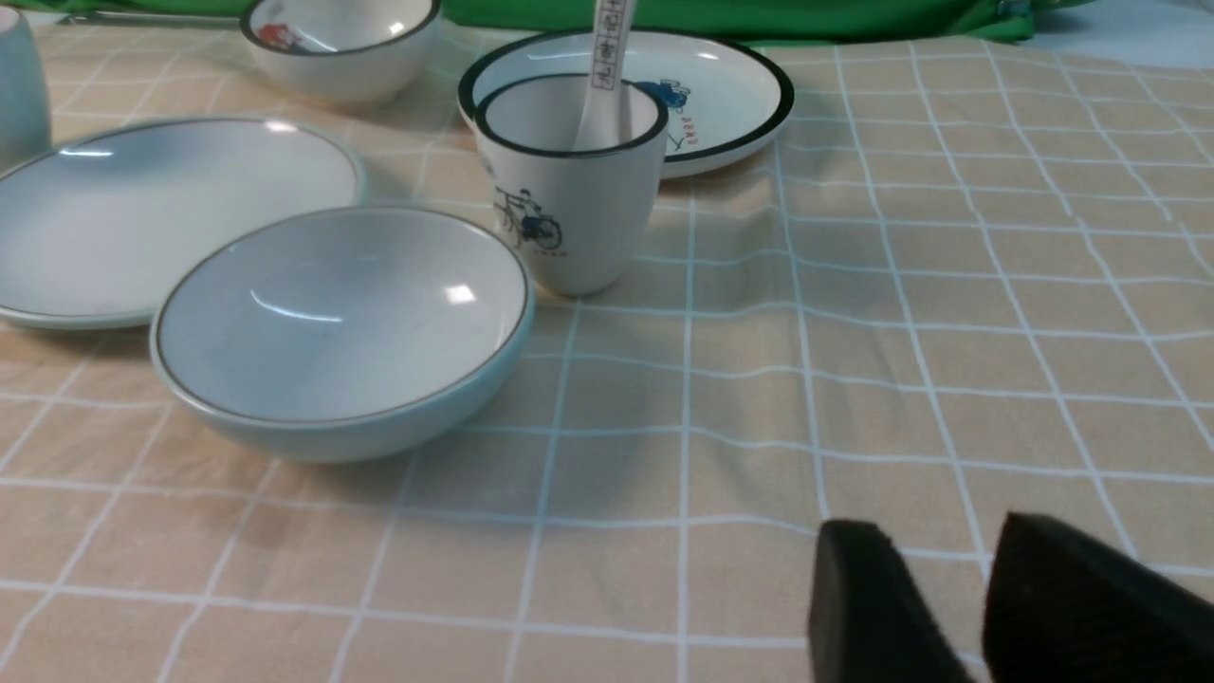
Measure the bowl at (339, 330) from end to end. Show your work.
Physical size ≈ 12.3 cm
Opposite edges: (153, 364), (534, 306)
Size in the image = sqrt((534 - 153)^2 + (364 - 306)^2) = 385 px
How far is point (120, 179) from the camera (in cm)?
43.6
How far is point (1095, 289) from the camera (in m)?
0.385
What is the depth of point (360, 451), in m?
0.271
